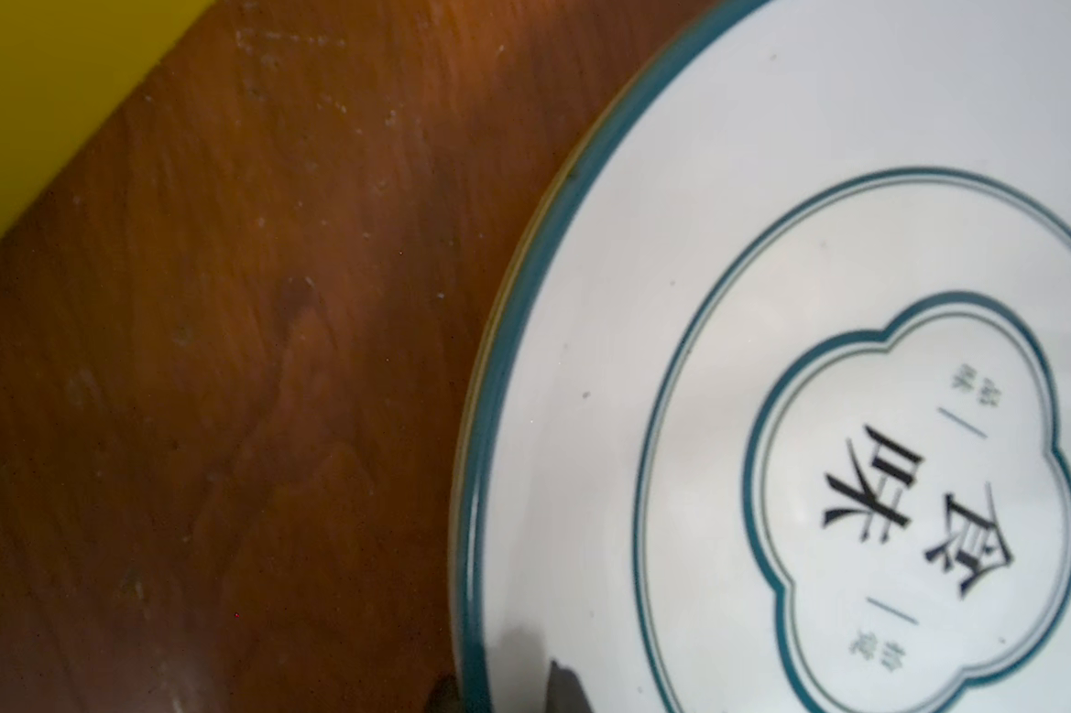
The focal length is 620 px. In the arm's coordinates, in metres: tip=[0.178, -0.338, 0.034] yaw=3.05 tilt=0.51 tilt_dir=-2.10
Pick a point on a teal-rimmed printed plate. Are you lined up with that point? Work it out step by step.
Teal-rimmed printed plate: pixel (911, 501)
Going straight down, the gripper lands at: (503, 704)
Offset right in the image ≈ 0.088 m
Offset up in the image ≈ 0.021 m
Image right, in the arm's axes = (cos(yaw), sin(yaw)) = (cos(3.05), sin(3.05)) = (-0.996, 0.091)
Image up, in the arm's axes = (-sin(yaw), cos(yaw)) = (-0.091, -0.996)
Move = offset right · image right + offset up · image up = 0.088 · (-0.996, 0.091) + 0.021 · (-0.091, -0.996) = (-0.090, -0.013) m
Goal = tip + move = (0.178, -0.338) + (-0.090, -0.013) = (0.088, -0.351) m
Length of the move = √((-0.090)² + (-0.013)²) = 0.091 m
Lined up (within 0.02 m)? 0.091 ≥ 0.02, so no
